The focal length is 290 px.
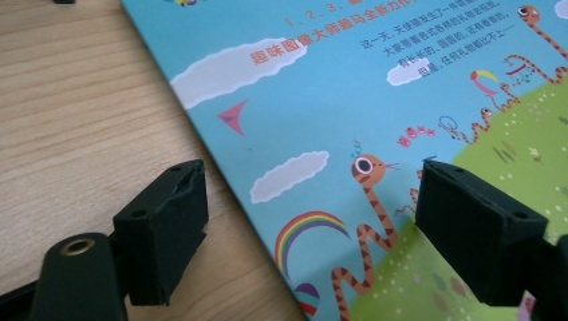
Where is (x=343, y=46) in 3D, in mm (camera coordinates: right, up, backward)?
(27, 52, -132)

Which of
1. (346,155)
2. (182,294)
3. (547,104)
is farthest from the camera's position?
(547,104)

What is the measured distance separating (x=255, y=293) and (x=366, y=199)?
0.163 ft

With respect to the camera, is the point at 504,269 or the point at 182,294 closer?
the point at 504,269

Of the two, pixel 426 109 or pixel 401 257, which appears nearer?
pixel 401 257

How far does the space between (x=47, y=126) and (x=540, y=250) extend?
147 mm

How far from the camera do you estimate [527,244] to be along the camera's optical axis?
0.200 ft

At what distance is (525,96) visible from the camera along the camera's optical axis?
0.134 metres

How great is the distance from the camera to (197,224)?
0.082m

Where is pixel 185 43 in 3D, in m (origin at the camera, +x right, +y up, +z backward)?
(-0.042, 0.049, -0.121)

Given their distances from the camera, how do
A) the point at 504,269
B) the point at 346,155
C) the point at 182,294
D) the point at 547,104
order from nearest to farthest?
the point at 504,269, the point at 182,294, the point at 346,155, the point at 547,104

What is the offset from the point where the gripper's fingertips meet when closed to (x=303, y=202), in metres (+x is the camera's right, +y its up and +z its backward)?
(-0.003, -0.007, 0.013)

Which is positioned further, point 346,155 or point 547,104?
point 547,104

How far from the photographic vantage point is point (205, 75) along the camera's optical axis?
116 millimetres

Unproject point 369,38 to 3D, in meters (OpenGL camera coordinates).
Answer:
(0.039, 0.058, -0.136)

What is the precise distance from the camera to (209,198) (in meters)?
0.106

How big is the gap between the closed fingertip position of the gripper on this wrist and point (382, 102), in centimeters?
4.6

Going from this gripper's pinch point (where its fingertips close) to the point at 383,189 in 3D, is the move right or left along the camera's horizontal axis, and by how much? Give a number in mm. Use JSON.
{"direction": "right", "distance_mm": 26}

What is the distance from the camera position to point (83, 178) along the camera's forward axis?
0.319 feet

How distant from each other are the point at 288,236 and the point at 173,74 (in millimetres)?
77

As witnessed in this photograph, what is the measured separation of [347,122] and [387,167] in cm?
2.3

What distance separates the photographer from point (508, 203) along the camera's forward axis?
0.214 ft

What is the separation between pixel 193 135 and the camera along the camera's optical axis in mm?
116

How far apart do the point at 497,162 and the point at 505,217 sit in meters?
0.055

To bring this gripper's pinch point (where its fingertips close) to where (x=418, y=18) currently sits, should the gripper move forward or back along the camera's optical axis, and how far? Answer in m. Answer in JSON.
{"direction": "forward", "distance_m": 0.033}

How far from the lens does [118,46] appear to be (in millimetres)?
127

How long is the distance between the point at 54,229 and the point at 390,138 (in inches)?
4.70
